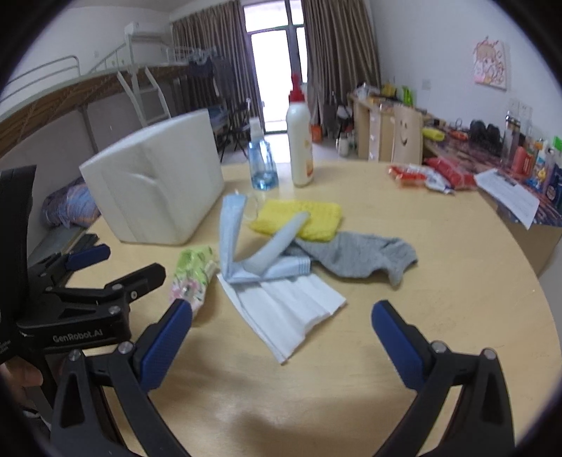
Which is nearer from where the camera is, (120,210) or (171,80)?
(120,210)

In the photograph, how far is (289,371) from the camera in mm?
150

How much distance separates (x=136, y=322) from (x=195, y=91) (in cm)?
406.8

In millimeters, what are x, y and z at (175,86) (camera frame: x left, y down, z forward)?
(1916, -2743, 2786)

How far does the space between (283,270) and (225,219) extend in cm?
7.7

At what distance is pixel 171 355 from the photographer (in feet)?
0.254

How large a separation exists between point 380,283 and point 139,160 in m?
0.297

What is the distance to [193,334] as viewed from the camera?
0.181 metres

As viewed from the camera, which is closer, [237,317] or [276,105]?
[237,317]

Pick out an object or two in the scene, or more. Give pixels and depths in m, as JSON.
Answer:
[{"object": "sock", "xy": [365, 257], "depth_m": 0.213}, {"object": "folded tissue", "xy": [285, 316], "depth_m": 0.179}]

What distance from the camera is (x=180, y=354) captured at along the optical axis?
16.5 cm

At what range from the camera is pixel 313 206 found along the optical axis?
0.941 feet

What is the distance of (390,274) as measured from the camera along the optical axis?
186 mm

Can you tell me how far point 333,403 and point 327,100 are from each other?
3.507 metres

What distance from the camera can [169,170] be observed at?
0.233 meters

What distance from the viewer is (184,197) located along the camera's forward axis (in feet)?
0.895

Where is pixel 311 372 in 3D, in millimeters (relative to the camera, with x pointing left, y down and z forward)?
(-24, 106, 147)

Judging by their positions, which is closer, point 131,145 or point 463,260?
point 131,145
